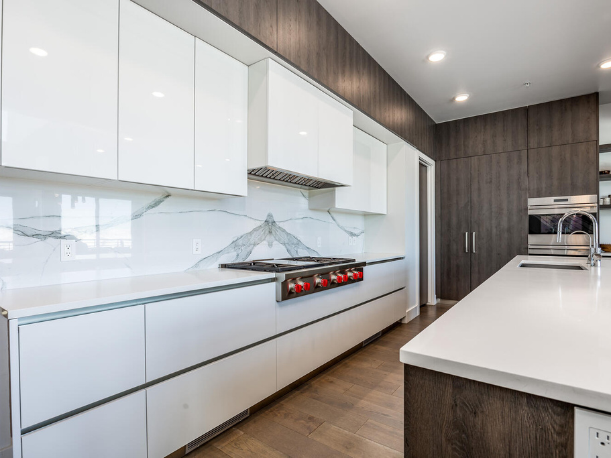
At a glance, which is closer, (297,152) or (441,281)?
(297,152)

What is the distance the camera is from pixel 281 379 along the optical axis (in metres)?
2.14

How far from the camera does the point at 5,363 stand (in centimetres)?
113

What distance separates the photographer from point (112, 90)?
1.53 meters

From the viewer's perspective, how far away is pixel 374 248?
440 centimetres

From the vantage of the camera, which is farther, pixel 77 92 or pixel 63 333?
pixel 77 92

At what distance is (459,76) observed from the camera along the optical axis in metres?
3.74

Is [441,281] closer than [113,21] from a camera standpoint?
No

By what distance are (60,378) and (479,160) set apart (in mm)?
5232

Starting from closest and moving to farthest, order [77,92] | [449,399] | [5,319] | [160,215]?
[449,399]
[5,319]
[77,92]
[160,215]

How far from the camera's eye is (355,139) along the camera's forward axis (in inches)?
142

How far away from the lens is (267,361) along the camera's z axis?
202 centimetres

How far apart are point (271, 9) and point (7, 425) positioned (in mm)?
2346

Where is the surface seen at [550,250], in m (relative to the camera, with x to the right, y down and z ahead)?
(3.13, 0.27, 4.43)

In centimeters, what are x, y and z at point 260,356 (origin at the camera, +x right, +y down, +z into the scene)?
(-26, 73, 198)

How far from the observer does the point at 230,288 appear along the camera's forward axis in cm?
180

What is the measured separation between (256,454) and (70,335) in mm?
1043

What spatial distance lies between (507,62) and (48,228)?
407cm

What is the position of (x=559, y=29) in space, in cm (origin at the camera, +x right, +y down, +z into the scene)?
(212, -167, 291)

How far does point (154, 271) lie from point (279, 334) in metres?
0.83

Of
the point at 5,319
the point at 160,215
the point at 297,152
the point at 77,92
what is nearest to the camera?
the point at 5,319

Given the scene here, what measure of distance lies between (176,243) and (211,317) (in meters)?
0.65

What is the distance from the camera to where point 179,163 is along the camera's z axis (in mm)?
1811
